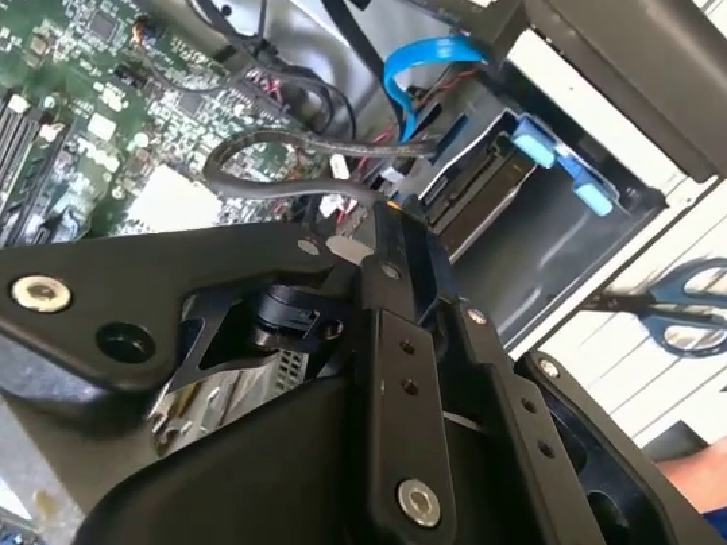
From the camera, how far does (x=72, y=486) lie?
0.205 feet

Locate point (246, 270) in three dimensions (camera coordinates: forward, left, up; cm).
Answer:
(9.7, 2.1, 0.0)

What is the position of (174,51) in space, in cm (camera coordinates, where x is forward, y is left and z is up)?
(30.6, 10.8, 12.6)

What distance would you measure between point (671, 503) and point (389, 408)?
0.181 ft

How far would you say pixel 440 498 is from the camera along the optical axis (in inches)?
2.71

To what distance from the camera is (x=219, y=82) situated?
1.026ft

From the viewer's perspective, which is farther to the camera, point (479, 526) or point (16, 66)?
point (16, 66)

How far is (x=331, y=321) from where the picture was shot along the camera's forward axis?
0.112 metres

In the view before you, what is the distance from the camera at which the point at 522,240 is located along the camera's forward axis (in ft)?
0.861

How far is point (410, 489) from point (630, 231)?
0.167 metres

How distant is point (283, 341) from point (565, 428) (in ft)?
0.199

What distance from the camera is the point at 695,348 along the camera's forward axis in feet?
1.358

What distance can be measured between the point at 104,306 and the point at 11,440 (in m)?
0.019

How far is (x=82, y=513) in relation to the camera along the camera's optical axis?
6.1 centimetres

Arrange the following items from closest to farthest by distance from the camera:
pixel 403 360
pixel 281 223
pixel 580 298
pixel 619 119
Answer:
pixel 403 360 < pixel 281 223 < pixel 619 119 < pixel 580 298

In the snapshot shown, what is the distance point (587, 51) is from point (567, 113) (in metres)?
0.028

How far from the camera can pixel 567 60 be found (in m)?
0.162

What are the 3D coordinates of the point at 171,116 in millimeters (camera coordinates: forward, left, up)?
(323, 115, 94)

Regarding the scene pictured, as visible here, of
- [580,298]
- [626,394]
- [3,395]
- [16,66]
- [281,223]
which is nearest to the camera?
[3,395]

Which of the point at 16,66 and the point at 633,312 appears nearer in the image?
the point at 16,66

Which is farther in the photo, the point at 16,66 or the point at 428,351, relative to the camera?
the point at 16,66

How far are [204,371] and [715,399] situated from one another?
652 mm

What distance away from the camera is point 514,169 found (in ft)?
0.645
